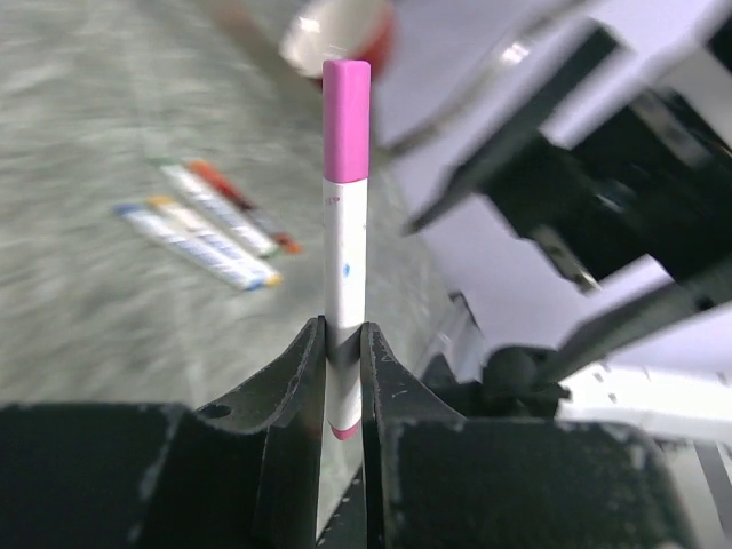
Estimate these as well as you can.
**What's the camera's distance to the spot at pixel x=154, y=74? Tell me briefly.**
Estimated at 334 mm.

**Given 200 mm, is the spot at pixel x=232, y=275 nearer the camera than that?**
no

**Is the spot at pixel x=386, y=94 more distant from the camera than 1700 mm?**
no

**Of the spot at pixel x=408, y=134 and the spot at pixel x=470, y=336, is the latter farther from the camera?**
yes

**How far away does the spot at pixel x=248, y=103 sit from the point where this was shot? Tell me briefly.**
423 mm.

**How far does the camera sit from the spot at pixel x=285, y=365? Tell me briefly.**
Roughly 102 mm from the viewpoint.

